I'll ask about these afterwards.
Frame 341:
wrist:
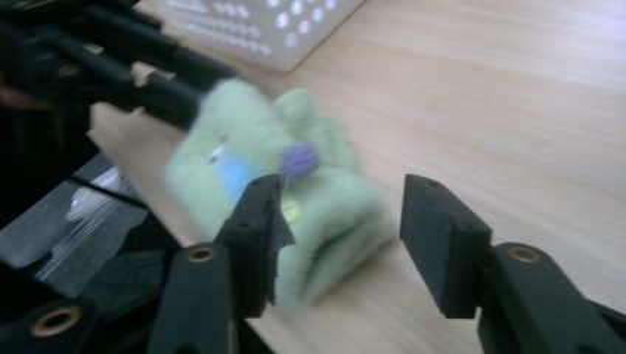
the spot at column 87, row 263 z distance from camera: 113.7 cm
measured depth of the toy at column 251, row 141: 14.5 cm
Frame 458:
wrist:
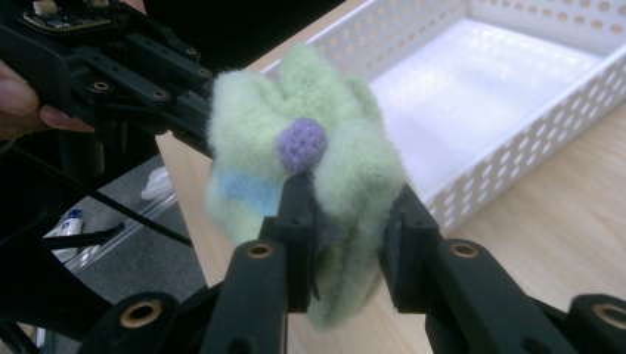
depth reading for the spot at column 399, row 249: 7.4 cm
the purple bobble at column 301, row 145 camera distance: 9.2 cm
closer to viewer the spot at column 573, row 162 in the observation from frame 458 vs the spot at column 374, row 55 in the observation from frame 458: The spot at column 573, row 162 in the observation from frame 458
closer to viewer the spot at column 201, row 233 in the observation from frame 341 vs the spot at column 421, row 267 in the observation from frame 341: The spot at column 421, row 267 in the observation from frame 341
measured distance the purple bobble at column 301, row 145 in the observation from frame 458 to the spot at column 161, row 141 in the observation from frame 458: 42.0 cm
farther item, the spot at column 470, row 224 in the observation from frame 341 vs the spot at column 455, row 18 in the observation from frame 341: The spot at column 455, row 18 in the observation from frame 341
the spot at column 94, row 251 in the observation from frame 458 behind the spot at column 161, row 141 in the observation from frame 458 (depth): 88.6 cm
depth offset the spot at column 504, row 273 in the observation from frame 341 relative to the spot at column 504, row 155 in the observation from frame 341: -9.1 cm
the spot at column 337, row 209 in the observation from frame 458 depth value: 8.4 cm
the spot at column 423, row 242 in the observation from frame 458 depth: 7.3 cm
